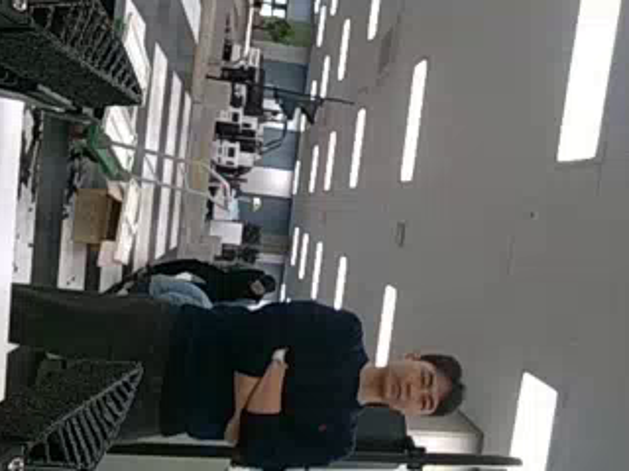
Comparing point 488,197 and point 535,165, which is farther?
point 488,197

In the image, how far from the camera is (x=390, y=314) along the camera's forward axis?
4674 mm

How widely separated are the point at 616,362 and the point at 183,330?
1.840 meters

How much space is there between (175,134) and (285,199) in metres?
5.194

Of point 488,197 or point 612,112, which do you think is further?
point 488,197

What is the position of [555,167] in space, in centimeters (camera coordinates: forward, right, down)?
(240.6, 134.5, -38.0)

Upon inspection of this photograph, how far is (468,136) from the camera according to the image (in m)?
3.445

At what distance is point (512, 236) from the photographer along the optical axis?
272.1cm

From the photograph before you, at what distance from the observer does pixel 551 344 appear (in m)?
2.266

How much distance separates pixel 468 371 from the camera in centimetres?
302.8

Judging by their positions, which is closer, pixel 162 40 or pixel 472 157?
pixel 472 157

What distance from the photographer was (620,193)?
195.3cm

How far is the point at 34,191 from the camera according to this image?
2.074 metres

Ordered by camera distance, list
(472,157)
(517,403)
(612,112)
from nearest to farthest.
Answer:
(612,112), (517,403), (472,157)

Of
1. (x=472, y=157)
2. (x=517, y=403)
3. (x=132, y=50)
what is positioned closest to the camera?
(x=517, y=403)

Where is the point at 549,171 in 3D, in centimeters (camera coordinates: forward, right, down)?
(245.0, 133.6, -36.5)

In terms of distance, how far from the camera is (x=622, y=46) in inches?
79.76

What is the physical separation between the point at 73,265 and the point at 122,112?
3.379ft

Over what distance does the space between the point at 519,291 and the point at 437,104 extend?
2224 millimetres

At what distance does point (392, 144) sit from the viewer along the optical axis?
5.389m

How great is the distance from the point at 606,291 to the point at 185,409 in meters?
1.890

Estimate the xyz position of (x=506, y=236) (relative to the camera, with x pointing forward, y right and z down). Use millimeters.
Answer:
(2784, 1237, 6)

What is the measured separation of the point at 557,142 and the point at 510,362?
131.4 centimetres
